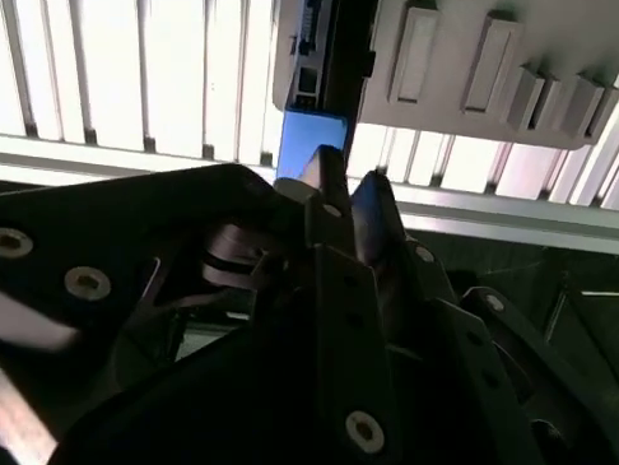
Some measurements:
Q1. Depth reading at point <181, 116>? Tell me briefly.
A1. About 33.0 centimeters from the camera.

Q2. What's the z-distance of point <456, 221> from the camera? Tell me briefly.
A2. Maybe 36.7 centimeters.

Q3. How much distance separates the camera from point <293, 101>? Tell me briefly.
A3. 16.3 centimeters or so.

Q4. How far does the camera sit from point <5, 302>? Tell me briefly.
A4. Roughly 6.6 centimeters from the viewpoint.

Q5. Quick one: point <589, 277> nearer the lens than point <499, 101>? Answer yes or no.
A5. No

Q6. How far back from the lens is point <431, 57>? Tell me briefly.
A6. It's roughly 29.3 centimeters from the lens.

Q7. Kindly provide the distance between point <5, 302> and point <431, 57>. Tell me briefly.
A7. Around 27.7 centimeters, point to point.

Q8. Judging from the image, how far is point <589, 277> from point <499, 101>? Tell me briefly.
A8. They're about 123.2 centimeters apart.

